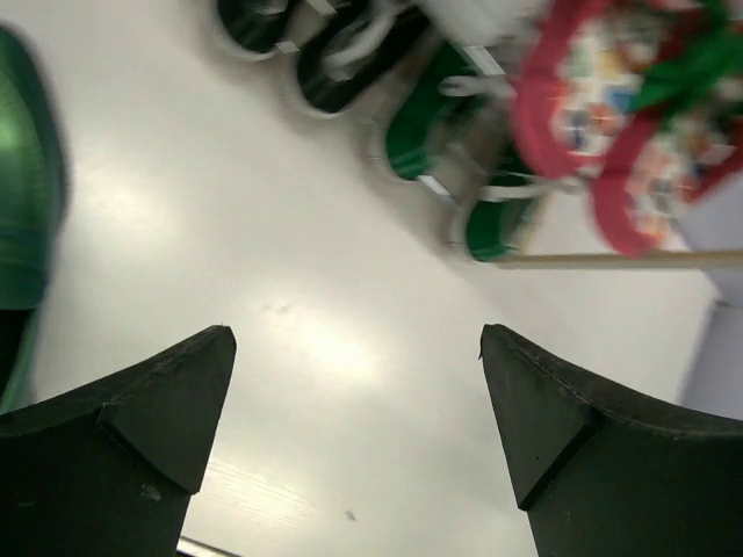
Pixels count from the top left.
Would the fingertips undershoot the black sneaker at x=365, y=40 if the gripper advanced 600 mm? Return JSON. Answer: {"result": false}
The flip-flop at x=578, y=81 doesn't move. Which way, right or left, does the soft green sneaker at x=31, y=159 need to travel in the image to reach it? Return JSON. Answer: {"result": "right"}
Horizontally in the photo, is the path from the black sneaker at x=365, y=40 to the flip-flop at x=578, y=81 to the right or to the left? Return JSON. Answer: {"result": "right"}
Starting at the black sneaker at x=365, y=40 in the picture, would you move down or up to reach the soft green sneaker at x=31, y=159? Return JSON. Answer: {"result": "down"}
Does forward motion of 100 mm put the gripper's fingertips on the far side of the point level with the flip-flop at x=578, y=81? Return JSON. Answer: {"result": false}
